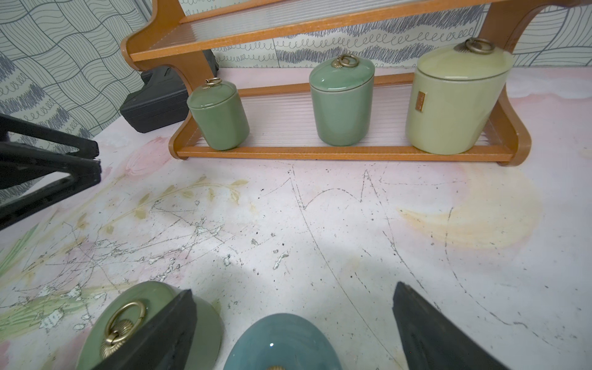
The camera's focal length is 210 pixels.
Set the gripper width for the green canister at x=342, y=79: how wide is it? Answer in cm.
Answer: The green canister at x=342, y=79: about 7.5 centimeters.
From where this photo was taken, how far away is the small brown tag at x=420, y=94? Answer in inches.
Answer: Estimated at 8.8 inches.
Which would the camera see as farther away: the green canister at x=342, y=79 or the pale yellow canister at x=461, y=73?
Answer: Probably the green canister.
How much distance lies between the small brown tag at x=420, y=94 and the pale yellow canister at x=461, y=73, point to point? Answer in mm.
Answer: roughly 37 millimeters
